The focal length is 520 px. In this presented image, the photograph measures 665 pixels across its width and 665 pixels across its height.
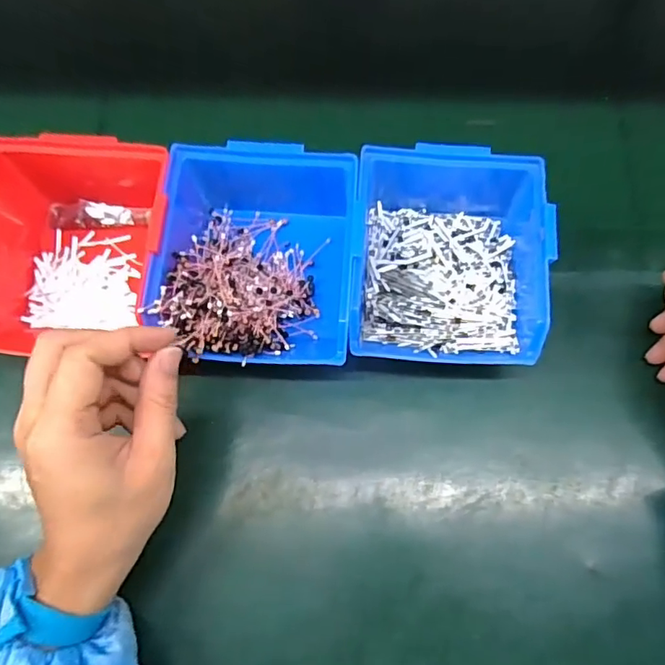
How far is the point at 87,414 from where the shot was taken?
0.264 meters

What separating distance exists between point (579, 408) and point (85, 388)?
0.310 m

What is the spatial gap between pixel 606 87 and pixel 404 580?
2.817 ft

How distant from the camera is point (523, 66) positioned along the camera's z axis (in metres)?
0.913

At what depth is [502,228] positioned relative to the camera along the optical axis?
39.8 cm

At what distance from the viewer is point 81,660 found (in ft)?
0.879

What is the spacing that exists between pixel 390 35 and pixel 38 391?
2.918 feet

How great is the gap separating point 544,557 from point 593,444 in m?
0.086

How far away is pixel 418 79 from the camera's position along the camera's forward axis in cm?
96.0

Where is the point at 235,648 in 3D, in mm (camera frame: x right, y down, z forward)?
(-61, 200, 314)

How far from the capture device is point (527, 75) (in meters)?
0.914

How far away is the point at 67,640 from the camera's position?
27.4 centimetres

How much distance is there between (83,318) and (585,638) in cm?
40.0

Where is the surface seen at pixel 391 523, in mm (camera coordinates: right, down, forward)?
(40, 129, 334)

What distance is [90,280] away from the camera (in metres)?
0.395

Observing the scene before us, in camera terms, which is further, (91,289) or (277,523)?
(91,289)

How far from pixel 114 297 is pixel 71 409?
0.147 metres

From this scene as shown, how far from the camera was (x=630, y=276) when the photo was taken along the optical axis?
0.384 meters

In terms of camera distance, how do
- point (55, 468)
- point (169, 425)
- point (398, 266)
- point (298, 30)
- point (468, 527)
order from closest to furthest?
point (55, 468)
point (169, 425)
point (468, 527)
point (398, 266)
point (298, 30)

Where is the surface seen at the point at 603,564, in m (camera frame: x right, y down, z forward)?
(0.179, 0.153, 0.312)

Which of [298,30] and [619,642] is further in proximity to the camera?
[298,30]

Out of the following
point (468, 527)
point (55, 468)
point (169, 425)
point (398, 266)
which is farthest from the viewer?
point (398, 266)

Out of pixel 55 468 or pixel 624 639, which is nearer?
pixel 55 468
